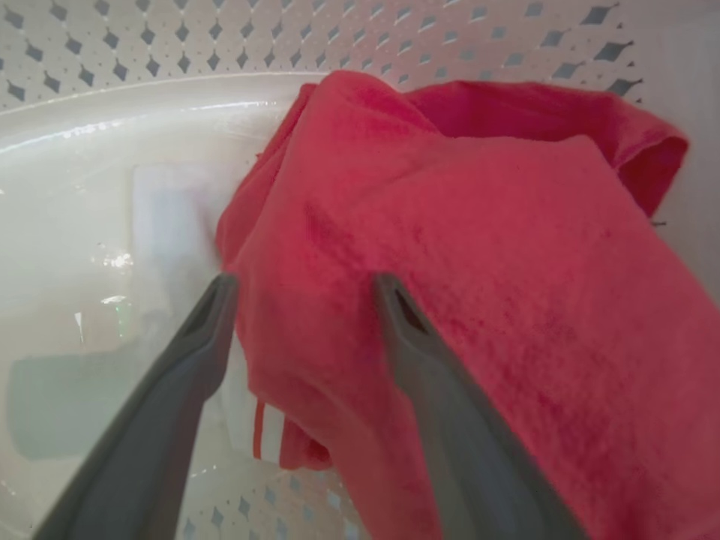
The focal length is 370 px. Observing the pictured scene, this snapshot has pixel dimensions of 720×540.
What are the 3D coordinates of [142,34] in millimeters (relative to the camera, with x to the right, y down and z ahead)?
(-79, -87, 122)

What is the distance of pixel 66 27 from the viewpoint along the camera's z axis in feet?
0.346

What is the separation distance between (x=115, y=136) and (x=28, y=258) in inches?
2.54

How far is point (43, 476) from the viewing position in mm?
142

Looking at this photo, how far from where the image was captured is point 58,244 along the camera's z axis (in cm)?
14.4

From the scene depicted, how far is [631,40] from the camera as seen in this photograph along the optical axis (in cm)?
11.8

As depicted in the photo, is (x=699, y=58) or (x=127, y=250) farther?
(x=127, y=250)

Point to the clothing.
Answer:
(477, 262)

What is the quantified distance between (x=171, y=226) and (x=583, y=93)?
0.169m

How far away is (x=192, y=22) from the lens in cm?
12.5

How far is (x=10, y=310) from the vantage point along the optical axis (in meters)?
0.136

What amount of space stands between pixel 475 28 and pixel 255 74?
0.094 meters

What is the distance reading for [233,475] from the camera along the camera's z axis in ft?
0.548

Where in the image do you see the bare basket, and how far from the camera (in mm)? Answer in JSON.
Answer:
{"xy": [64, 46], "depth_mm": 112}

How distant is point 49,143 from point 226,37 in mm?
87

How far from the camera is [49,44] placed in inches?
4.27

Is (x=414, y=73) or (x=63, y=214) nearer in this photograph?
(x=63, y=214)

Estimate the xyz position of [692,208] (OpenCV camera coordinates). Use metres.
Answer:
(0.106, -0.020, 0.123)

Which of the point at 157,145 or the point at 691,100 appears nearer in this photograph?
the point at 691,100
